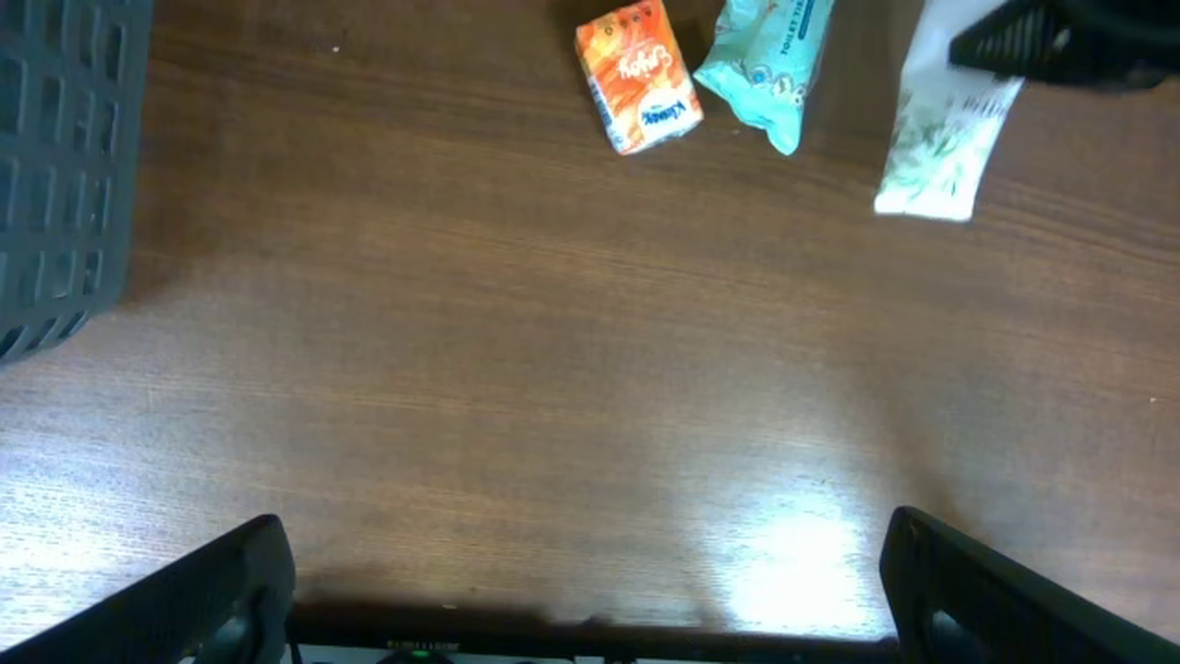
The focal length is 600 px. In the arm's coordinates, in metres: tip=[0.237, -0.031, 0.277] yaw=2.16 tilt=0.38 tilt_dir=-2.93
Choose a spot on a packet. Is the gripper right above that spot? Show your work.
Packet: pixel (629, 52)
Spot straight below the gripper: (523, 340)
Gap right in the picture ≈ 0.060 m
Gap up in the picture ≈ 0.168 m
Picture right, in the arm's axes = (cos(yaw), sin(yaw)) = (cos(2.16), sin(2.16)) = (-0.556, 0.831)
Picture up, in the arm's axes = (-sin(yaw), cos(yaw)) = (-0.831, -0.556)
Move = gap right * picture right + gap up * picture up = 0.060 * (-0.556, 0.831) + 0.168 * (-0.831, -0.556) = (-0.173, -0.044) m
New position = tip + move = (0.237, -0.031) + (-0.173, -0.044) = (0.064, -0.075) m
Length of the move = sqrt((-0.173)^2 + (-0.044)^2) = 0.179 m
Lined up (within 0.02 m)? 0.179 >= 0.02, so no
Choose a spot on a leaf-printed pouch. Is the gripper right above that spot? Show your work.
Leaf-printed pouch: pixel (955, 100)
Spot straight below the gripper: (523, 340)
Gap right in the picture ≈ 0.243 m
Gap up in the picture ≈ 0.143 m
Picture right, in the arm's axes = (cos(yaw), sin(yaw)) = (cos(2.16), sin(2.16)) = (-0.556, 0.831)
Picture up, in the arm's axes = (-sin(yaw), cos(yaw)) = (-0.831, -0.556)
Move = gap right * picture right + gap up * picture up = 0.243 * (-0.556, 0.831) + 0.143 * (-0.831, -0.556) = (-0.254, 0.122) m
New position = tip + move = (0.237, -0.031) + (-0.254, 0.122) = (-0.017, 0.091) m
Length of the move = sqrt((-0.254)^2 + 0.122^2) = 0.282 m
Lined up (within 0.02 m)? 0.282 >= 0.02, so no
